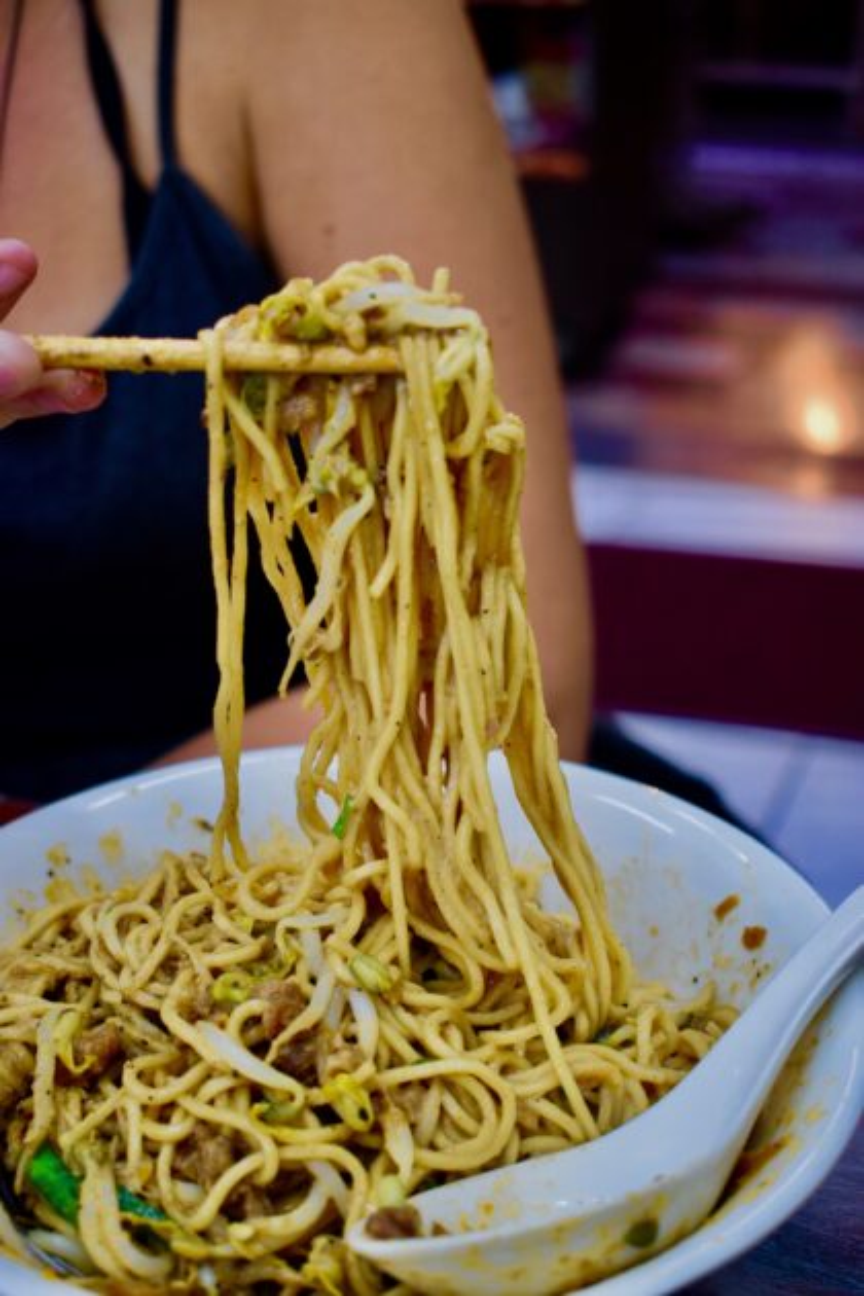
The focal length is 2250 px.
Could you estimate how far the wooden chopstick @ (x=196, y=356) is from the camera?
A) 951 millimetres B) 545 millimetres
B) 545 millimetres

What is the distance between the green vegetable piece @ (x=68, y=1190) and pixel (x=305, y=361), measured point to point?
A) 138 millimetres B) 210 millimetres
B) 210 millimetres

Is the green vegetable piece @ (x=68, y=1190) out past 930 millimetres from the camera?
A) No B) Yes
A) No

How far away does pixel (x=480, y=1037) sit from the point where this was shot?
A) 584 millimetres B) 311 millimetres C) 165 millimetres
A) 584 millimetres

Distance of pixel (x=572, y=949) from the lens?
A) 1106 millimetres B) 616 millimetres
B) 616 millimetres

